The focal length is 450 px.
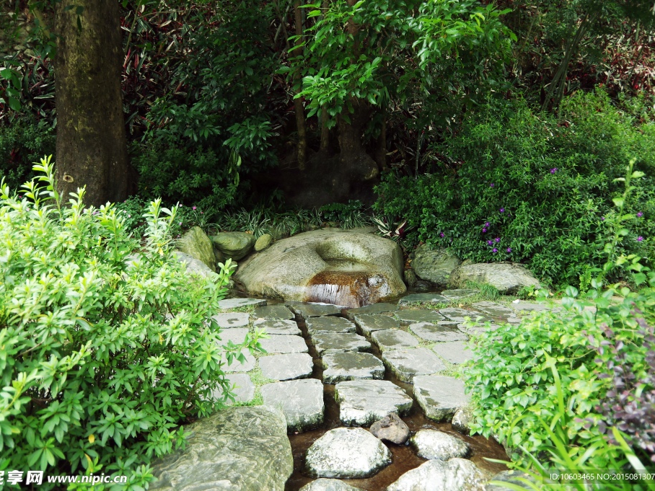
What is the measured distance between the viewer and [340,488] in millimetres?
1680

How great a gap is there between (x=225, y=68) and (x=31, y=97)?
132 inches

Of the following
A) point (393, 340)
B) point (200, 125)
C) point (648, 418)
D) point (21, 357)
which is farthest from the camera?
point (200, 125)

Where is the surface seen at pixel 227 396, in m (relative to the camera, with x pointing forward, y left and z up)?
(1.99, 0.44, -0.67)

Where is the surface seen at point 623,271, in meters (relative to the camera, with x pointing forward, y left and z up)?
(4.40, -3.00, -0.26)

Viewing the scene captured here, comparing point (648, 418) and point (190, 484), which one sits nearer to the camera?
point (648, 418)

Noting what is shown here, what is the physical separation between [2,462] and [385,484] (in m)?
1.32

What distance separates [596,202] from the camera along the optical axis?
463 cm

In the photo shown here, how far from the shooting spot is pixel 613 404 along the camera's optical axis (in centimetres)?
133

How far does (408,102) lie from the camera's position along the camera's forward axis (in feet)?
21.9

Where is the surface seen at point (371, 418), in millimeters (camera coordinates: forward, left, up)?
(2212, -219, -863)

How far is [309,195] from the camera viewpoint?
23.1 ft

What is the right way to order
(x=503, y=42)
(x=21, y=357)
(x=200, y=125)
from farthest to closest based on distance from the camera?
(x=200, y=125) > (x=503, y=42) > (x=21, y=357)

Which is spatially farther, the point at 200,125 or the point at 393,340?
the point at 200,125

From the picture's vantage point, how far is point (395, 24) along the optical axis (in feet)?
14.0

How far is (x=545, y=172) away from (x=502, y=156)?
50 centimetres

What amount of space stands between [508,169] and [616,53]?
5.99 meters

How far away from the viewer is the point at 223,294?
1918 mm

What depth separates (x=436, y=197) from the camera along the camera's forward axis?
216 inches

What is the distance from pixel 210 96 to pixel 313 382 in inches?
201

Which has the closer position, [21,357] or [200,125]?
[21,357]

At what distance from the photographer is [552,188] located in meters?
4.73

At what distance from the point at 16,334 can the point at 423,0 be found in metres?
4.37
